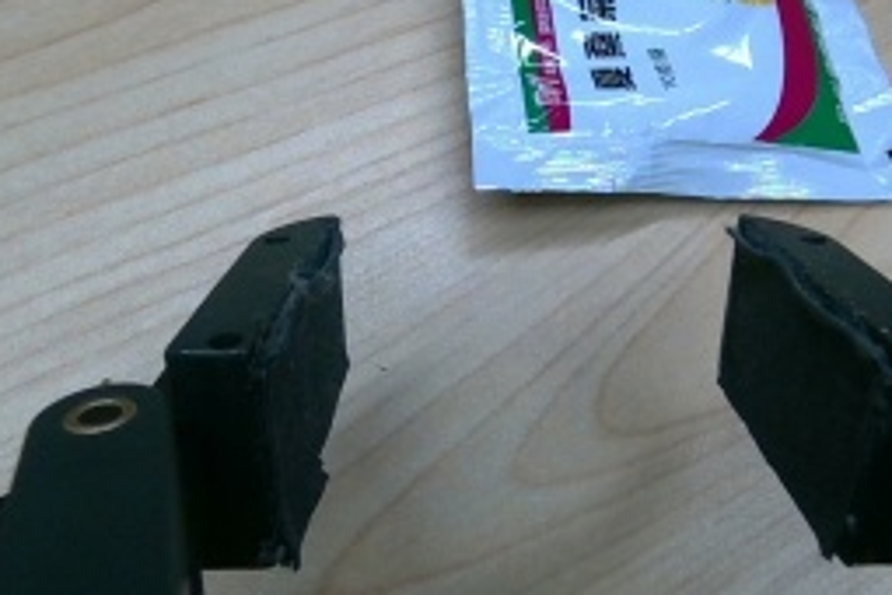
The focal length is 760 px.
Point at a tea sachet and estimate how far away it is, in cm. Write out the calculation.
Position in the image: (673, 40)
Edge pixels: (467, 37), (873, 50)
Size in pixels = √((873 - 467)² + (50 - 37)²) = 406 px
Physical size ≈ 7.9 cm
Distance = focal length × physical size / size in pixels = 760 × 7.9 / 406 = 14.8 cm
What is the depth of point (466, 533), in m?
0.107
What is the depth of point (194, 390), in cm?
6.9
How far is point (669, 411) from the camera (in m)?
0.117
